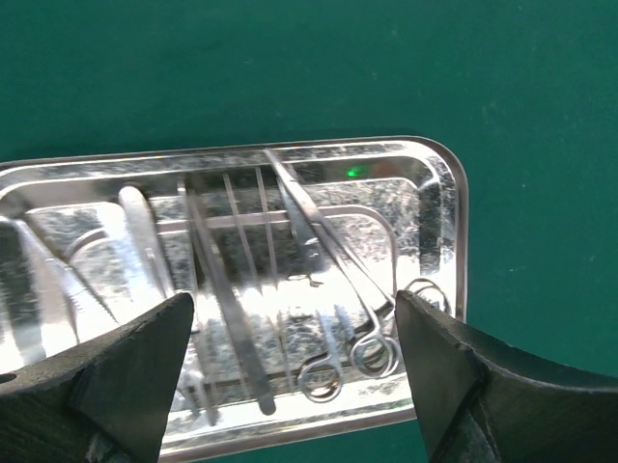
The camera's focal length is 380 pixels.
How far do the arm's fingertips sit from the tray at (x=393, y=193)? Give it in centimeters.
approximately 9 centimeters
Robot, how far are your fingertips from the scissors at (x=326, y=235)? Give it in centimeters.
approximately 6 centimeters
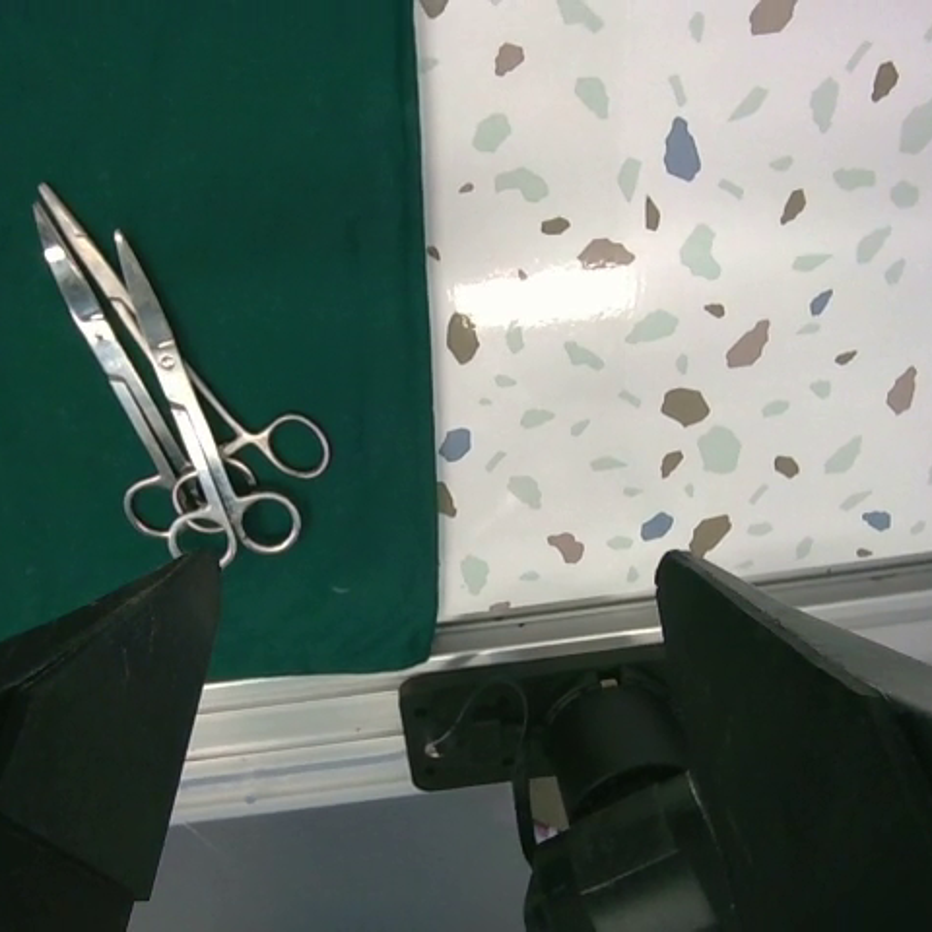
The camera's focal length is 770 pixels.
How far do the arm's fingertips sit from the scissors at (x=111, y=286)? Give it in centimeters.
approximately 19 centimeters
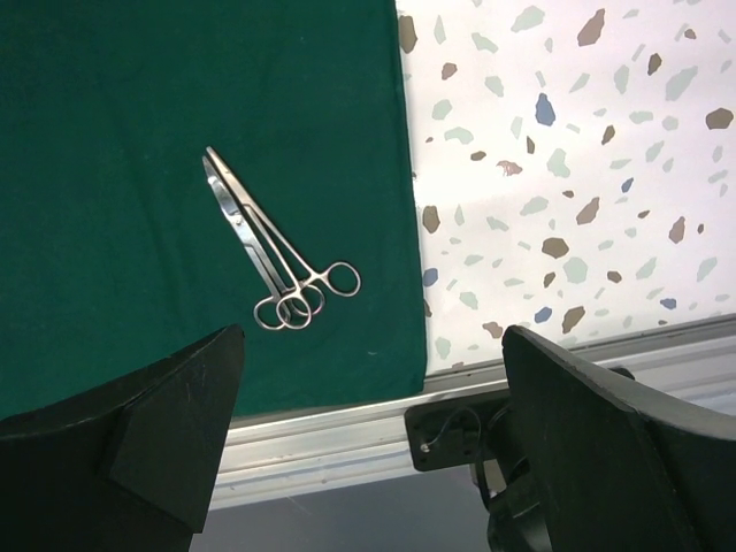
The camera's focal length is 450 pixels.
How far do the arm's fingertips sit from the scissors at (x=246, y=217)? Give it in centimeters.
approximately 20 centimeters
